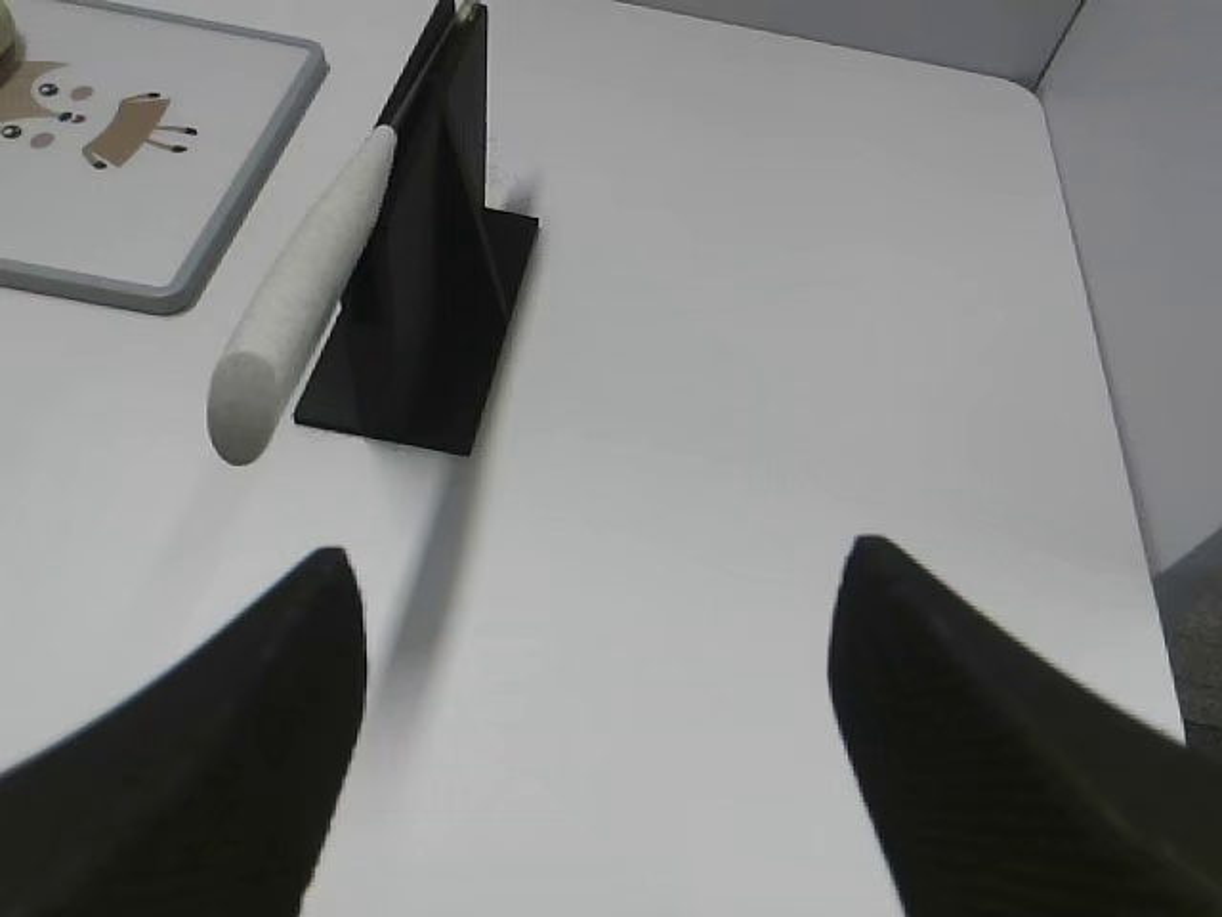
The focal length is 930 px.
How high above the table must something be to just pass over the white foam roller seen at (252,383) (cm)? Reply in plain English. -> The top of the white foam roller seen at (252,383) is 14.9 centimeters above the table.
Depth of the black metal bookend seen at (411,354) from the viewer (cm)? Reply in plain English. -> From the lens, the black metal bookend seen at (411,354) is about 38.9 centimeters away.
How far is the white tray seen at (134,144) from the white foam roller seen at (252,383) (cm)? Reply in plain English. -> As the crow flies, the white tray seen at (134,144) to the white foam roller seen at (252,383) is 32.7 centimeters.
